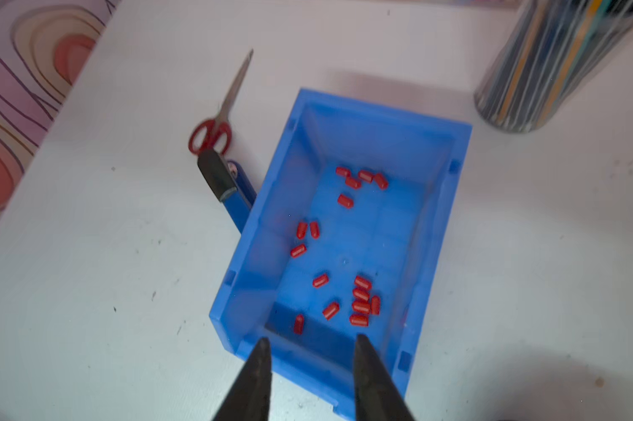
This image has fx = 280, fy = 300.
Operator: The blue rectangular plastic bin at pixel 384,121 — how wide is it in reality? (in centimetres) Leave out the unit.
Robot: 15.9
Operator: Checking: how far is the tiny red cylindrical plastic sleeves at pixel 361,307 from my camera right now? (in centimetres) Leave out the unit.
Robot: 30.3
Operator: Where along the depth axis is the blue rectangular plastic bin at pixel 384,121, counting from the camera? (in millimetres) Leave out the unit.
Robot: 251
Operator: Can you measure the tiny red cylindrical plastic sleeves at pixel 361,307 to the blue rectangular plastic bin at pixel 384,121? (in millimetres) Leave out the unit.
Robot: 182
